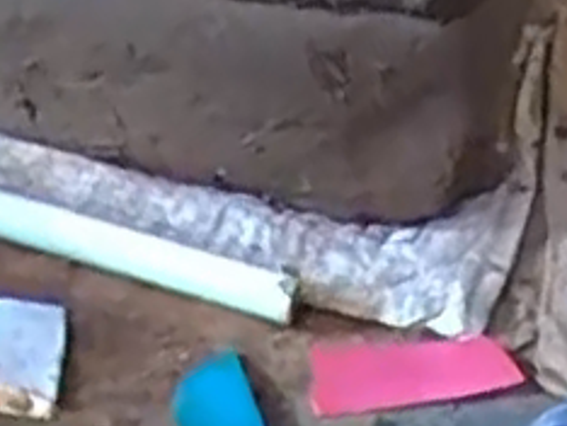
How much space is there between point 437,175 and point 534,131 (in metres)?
0.179

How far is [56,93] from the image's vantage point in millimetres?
807

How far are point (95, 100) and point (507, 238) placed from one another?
250 mm

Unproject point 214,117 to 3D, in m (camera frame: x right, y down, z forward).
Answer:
(-0.039, -0.054, 0.790)

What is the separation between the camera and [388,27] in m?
0.722

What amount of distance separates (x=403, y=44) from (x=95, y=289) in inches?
8.03

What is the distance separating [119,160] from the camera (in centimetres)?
82.2

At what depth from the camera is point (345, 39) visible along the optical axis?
72.9cm

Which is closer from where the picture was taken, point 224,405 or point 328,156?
point 224,405

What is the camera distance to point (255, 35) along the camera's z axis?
74.7 cm

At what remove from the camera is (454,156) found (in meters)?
0.776

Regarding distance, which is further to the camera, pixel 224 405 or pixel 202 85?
pixel 202 85

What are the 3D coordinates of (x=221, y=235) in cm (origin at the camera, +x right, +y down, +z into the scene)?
(-3.4, 1.3, 78.3)

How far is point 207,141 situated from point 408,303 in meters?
0.148

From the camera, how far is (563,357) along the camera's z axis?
743 millimetres

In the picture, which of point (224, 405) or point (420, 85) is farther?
point (420, 85)

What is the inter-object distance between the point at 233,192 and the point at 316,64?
0.106m

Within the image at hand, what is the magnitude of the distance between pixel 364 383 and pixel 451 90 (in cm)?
16.5

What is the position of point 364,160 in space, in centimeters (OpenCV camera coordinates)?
(4.5, -2.9, 78.5)

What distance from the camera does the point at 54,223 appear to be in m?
0.769

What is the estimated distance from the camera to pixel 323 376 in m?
0.693
